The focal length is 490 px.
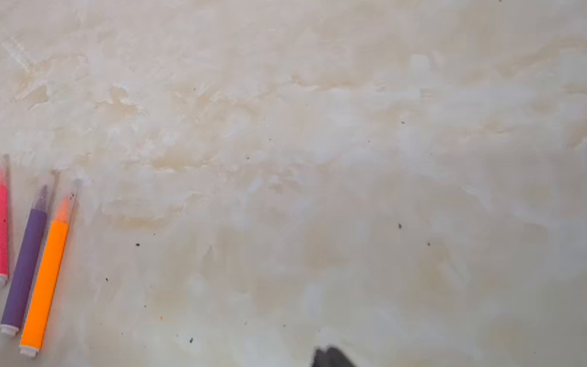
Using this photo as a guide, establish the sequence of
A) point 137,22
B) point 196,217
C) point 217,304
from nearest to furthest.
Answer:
point 217,304, point 196,217, point 137,22

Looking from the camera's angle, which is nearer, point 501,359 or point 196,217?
point 501,359

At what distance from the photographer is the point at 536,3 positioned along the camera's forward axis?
1.276 feet

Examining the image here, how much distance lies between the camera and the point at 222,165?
0.389m

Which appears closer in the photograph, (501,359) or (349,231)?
(501,359)

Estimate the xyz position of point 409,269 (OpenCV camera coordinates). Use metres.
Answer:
(0.060, 0.044, 0.328)

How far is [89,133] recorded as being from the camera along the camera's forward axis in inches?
17.32

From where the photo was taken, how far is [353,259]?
1.105 feet

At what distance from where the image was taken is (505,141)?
0.350 metres

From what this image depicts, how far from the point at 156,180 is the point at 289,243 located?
0.121 metres

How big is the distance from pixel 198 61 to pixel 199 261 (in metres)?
0.181

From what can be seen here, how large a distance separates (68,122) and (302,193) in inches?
9.87

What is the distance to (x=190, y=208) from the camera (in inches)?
14.85

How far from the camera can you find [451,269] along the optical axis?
32.4 centimetres

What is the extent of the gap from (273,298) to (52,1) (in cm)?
47.5

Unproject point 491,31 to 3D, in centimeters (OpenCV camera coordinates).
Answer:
(13.0, -10.2, 38.7)

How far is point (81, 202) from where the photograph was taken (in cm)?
40.5

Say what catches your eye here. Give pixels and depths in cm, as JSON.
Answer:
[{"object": "capped orange pen", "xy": [46, 277], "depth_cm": 36.5}, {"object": "capped pink pen", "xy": [0, 223], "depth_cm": 40.2}]
